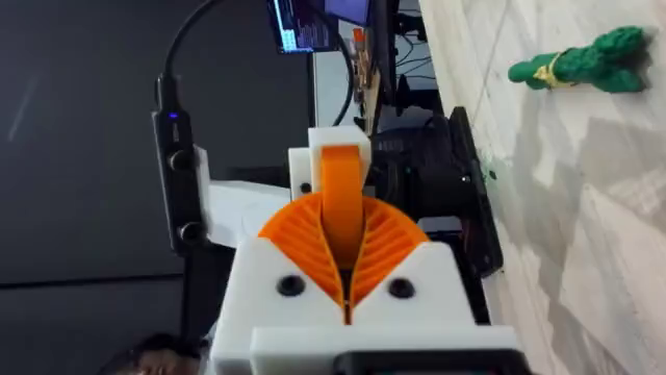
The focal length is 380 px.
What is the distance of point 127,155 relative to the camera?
1.702 meters

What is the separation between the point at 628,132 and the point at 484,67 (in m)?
0.210

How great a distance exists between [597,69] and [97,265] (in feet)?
6.096

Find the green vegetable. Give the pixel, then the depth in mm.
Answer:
(578,63), 213 mm

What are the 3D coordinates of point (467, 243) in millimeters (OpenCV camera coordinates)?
(151, 70, 441)

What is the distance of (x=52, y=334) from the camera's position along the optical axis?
5.027 feet

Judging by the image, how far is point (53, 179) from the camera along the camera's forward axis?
1.678 metres

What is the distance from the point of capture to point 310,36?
5.079 ft

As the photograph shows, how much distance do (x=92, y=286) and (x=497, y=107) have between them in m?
1.763

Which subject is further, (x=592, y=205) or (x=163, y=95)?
(x=163, y=95)

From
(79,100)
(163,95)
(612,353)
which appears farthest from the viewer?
(79,100)

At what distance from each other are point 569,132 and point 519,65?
61 mm

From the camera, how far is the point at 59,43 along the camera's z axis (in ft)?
5.979

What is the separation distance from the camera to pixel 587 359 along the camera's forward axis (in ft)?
0.861

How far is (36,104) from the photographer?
175.5cm

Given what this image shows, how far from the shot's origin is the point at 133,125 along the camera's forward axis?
5.682 ft

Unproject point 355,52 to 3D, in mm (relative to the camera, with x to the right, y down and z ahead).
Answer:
(75, -539, 1581)

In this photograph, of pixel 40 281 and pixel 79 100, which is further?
pixel 79 100
